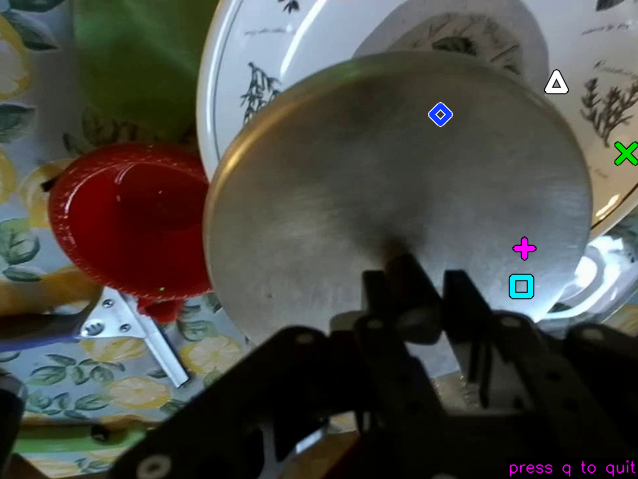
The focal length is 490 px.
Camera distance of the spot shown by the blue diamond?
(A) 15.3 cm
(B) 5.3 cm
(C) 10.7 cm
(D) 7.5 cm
A

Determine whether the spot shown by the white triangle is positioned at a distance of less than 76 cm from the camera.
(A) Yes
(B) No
A

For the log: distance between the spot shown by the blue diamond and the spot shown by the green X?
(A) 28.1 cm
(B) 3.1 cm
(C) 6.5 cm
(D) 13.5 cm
A

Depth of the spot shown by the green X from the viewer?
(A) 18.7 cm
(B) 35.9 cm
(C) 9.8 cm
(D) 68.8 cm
B

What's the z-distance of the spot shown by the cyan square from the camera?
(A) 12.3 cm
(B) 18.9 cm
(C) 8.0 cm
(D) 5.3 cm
B

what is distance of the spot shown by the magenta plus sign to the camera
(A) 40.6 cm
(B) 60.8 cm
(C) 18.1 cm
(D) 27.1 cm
C

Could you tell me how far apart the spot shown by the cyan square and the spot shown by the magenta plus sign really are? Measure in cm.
1.7 cm.

